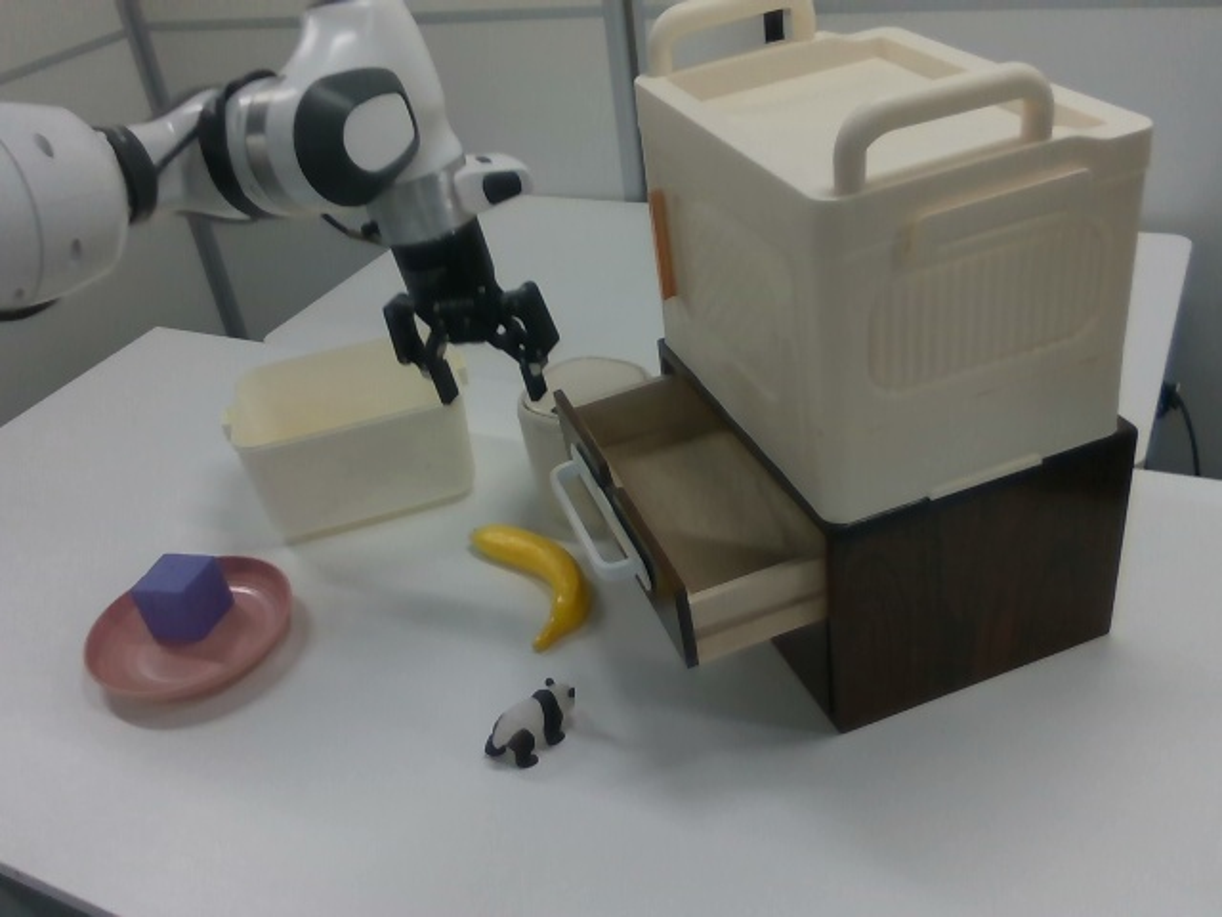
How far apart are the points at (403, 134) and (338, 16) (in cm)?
9.2
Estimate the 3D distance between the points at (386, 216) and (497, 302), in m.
0.114
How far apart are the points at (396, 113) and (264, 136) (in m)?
0.093
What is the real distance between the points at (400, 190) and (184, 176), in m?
0.154
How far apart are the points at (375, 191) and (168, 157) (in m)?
0.143
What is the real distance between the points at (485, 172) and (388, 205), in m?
0.080
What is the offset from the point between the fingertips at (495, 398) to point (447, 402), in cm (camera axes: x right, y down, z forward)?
-4.4, 0.3, 1.0
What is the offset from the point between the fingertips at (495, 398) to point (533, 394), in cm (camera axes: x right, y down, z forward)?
3.6, -0.2, -3.3
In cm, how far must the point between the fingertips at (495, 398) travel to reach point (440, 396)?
5.1
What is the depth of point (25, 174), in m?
0.588
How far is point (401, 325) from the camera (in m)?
0.998
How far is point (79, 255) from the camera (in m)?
0.618
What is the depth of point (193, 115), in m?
0.820
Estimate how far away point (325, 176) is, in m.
0.785
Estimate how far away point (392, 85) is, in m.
0.819
